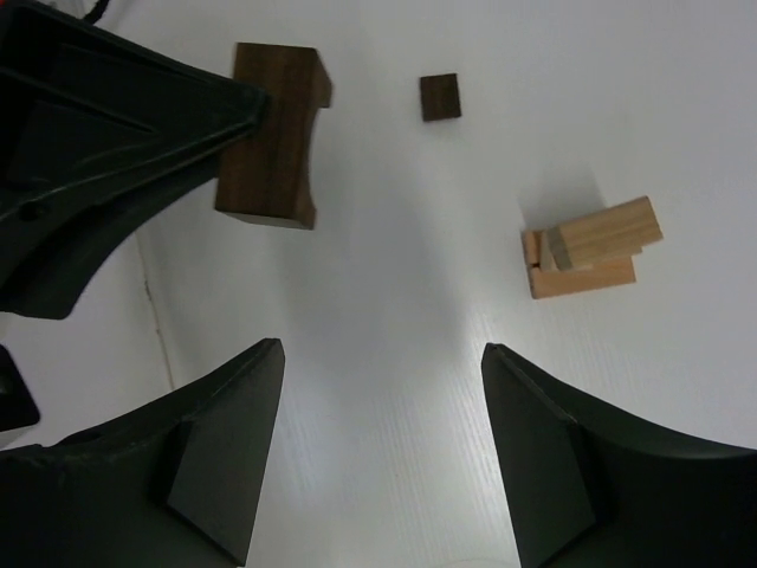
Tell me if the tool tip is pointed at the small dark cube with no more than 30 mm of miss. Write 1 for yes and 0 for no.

0

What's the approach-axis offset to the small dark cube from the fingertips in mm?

It's 267 mm.

